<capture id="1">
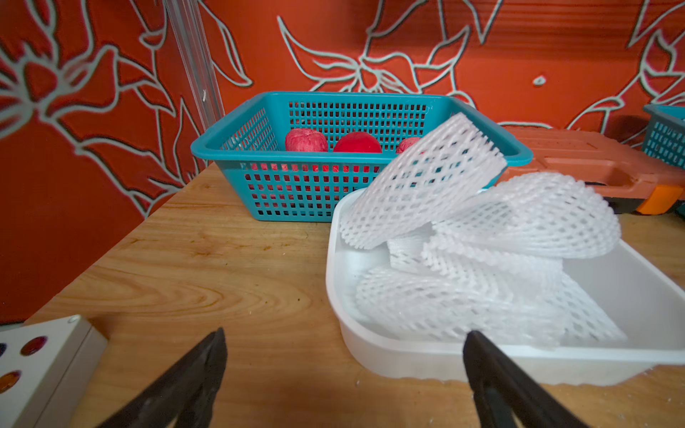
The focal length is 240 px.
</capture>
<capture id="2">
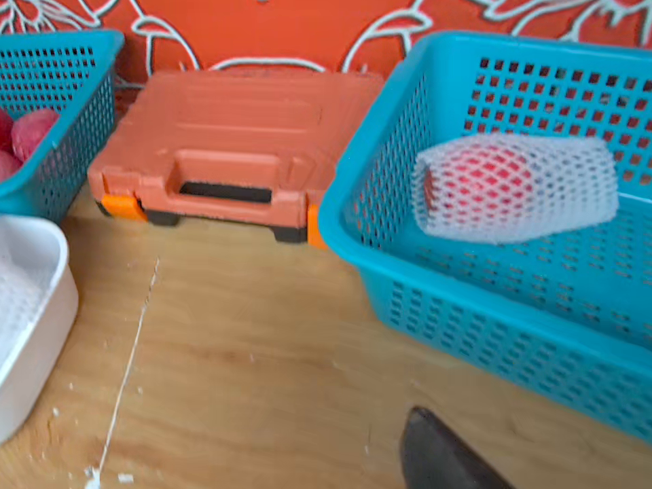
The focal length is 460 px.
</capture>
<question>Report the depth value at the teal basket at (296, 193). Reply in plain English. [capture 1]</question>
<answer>The distance from the camera to the teal basket at (296, 193) is 10.7 inches.</answer>
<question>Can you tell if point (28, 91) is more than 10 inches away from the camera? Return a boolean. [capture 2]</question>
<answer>True</answer>
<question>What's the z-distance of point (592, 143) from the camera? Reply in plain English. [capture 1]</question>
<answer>As far as I can tell, point (592, 143) is 15.5 inches from the camera.</answer>
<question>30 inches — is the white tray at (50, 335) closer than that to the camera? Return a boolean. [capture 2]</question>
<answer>True</answer>
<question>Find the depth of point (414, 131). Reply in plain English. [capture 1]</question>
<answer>The camera depth at point (414, 131) is 17.5 inches.</answer>
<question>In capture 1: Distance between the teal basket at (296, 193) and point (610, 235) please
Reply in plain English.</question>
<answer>The vector from the teal basket at (296, 193) to point (610, 235) has a length of 10.3 inches.</answer>
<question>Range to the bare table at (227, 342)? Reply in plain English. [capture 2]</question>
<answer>As far as I can tell, the bare table at (227, 342) is 13.9 inches from the camera.</answer>
